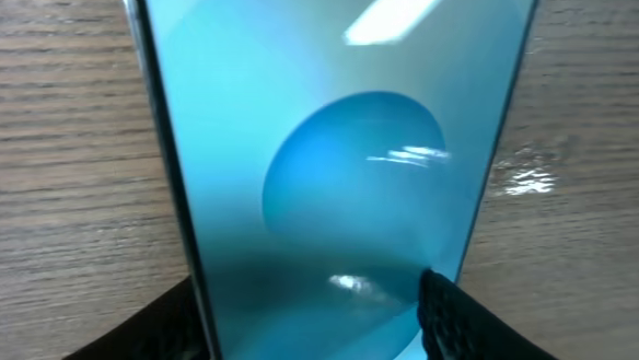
Query: what correction lines the end effector up with the phone? horizontal and vertical
a) 0 cm right, 6 cm down
b) 0 cm right, 6 cm up
Result: b) 0 cm right, 6 cm up
